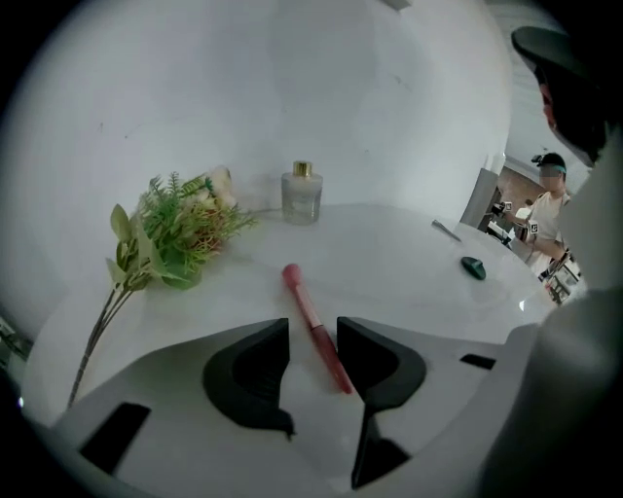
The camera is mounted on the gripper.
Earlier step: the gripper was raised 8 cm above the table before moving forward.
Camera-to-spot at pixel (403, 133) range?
270 mm.
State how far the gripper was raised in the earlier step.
8 cm
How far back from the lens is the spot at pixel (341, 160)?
267 mm.
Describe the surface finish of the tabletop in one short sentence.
The tabletop is plain white and smooth with a slight sheen.
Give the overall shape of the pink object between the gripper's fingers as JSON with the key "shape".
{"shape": "long thin stick with a rounded end"}
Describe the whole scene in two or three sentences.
A gripper with black fingertips reaches over a white table holding a pink brush-like stick, a bunch of artificial-looking flowers and greenery, a clear bottle with a gold cap, and a small dark green object. A plain pale wall stands behind the table. At the right, a person in a light top is visible in the background.
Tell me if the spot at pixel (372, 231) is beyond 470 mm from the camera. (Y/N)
N.
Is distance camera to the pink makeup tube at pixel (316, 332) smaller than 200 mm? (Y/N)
Y.
